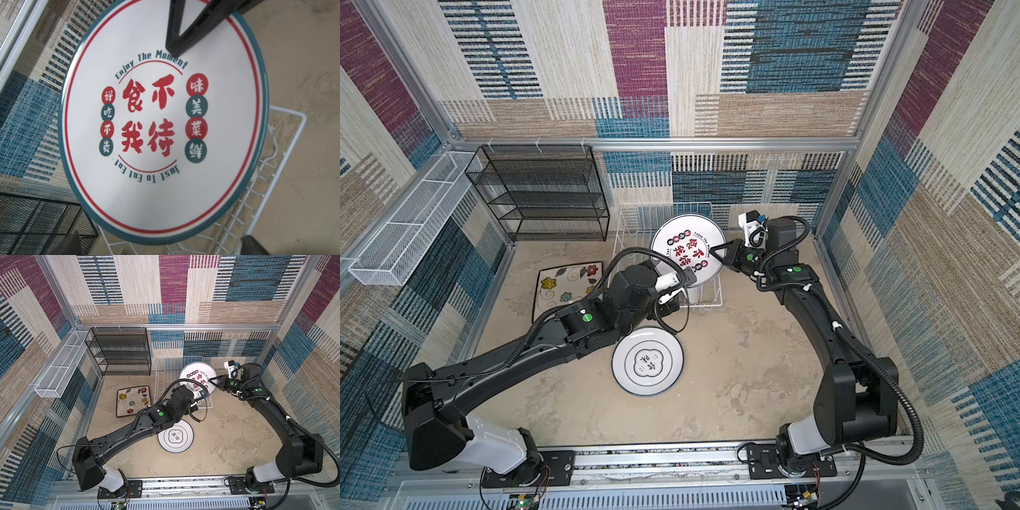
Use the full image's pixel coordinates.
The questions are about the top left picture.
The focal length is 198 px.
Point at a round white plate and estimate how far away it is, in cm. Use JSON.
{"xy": [163, 116], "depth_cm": 17.3}
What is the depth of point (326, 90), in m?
0.325
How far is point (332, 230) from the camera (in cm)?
26.3
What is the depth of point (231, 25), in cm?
13.7
